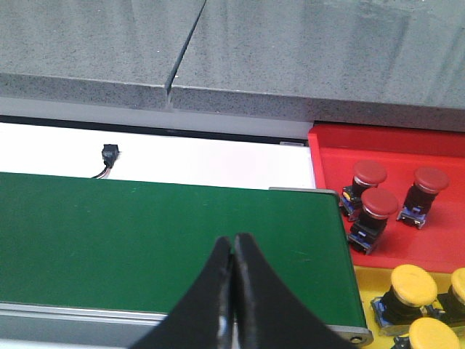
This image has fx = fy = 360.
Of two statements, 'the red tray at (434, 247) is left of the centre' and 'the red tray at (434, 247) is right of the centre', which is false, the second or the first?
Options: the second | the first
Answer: the first
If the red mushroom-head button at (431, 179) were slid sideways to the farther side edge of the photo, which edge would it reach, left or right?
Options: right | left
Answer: left
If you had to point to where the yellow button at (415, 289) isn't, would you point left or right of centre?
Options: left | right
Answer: left
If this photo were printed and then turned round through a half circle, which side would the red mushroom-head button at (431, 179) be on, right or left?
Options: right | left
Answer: left
